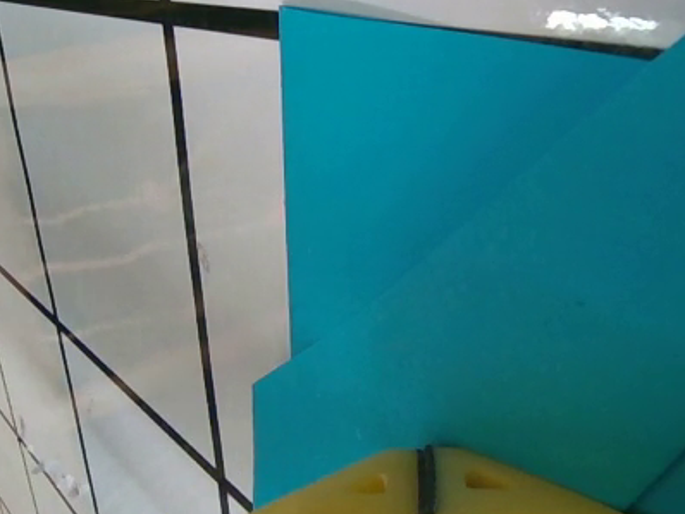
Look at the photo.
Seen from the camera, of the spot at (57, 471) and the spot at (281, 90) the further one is the spot at (57, 471).
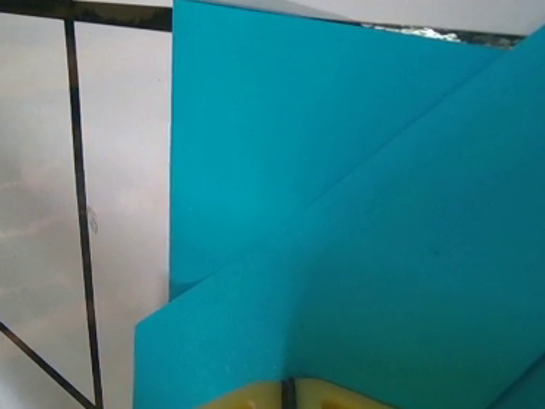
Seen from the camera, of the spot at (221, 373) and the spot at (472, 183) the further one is the spot at (221, 373).
